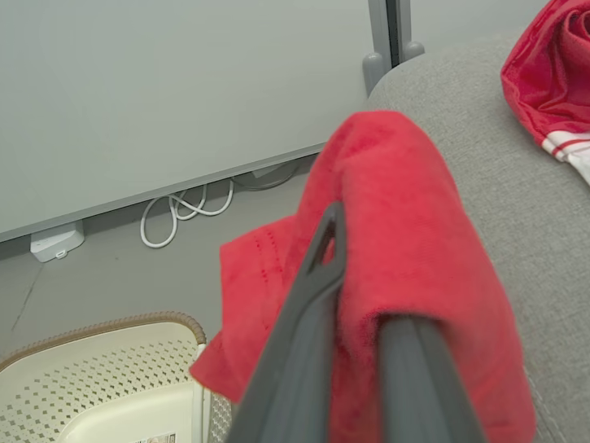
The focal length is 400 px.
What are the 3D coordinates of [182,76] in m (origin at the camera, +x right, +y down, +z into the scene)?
(-0.185, -0.240, 0.678)

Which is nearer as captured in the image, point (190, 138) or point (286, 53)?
point (286, 53)

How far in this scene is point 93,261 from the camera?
2.801ft

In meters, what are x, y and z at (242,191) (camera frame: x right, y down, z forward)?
(-0.113, -0.066, 0.893)

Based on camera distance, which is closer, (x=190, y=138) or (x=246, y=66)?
(x=246, y=66)

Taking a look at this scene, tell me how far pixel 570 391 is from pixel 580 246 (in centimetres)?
7.9

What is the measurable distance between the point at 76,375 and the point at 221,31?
527 mm

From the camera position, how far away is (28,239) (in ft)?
3.139

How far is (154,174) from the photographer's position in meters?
0.807

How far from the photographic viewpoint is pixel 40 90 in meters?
0.669

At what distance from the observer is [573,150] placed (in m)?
0.228

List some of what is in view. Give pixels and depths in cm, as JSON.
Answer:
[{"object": "white power strip", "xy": [54, 238], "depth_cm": 88.3}]

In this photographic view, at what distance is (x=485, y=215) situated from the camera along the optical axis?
247 millimetres

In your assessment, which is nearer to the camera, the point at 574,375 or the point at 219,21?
the point at 574,375

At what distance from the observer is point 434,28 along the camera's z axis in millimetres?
664

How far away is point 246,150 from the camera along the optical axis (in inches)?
31.33

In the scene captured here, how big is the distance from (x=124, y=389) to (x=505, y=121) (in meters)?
0.587

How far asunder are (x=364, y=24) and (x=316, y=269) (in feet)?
2.216
